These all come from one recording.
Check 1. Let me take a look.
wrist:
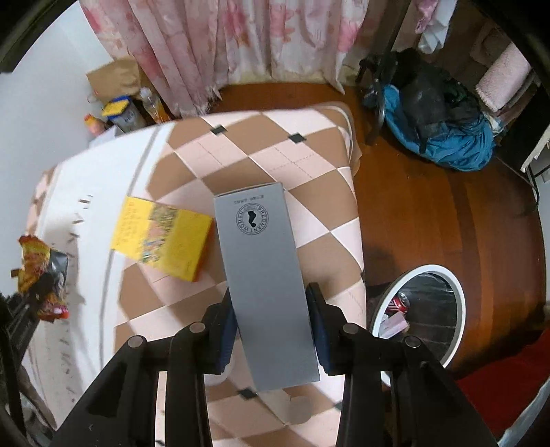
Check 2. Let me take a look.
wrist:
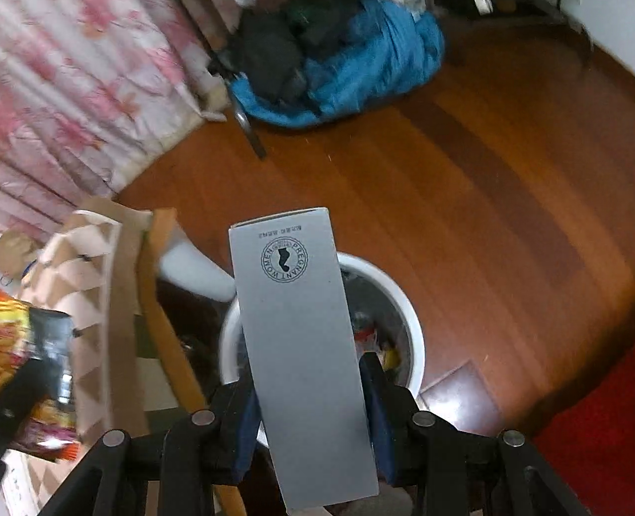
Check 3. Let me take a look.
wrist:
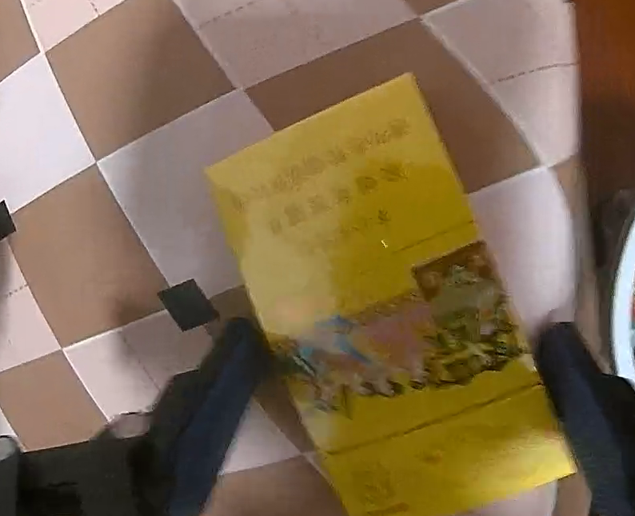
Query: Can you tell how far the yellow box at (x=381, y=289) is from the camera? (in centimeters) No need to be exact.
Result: approx. 11 cm
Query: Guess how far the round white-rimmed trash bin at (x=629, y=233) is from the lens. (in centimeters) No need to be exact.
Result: approx. 25 cm
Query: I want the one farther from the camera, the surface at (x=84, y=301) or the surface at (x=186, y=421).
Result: the surface at (x=84, y=301)
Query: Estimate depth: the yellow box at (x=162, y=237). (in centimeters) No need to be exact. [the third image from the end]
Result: approx. 15 cm
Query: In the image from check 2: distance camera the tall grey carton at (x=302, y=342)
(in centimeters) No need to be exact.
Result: approx. 10 cm
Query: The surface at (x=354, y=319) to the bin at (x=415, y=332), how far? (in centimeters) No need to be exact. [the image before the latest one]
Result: approx. 21 cm
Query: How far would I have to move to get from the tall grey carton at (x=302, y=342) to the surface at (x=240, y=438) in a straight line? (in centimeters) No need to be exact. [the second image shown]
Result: approx. 4 cm
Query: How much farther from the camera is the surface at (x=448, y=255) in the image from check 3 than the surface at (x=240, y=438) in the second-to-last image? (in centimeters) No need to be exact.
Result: 3 cm
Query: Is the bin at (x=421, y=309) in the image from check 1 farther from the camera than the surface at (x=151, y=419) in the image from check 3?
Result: yes
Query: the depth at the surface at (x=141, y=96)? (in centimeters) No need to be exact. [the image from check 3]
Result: approx. 13 cm
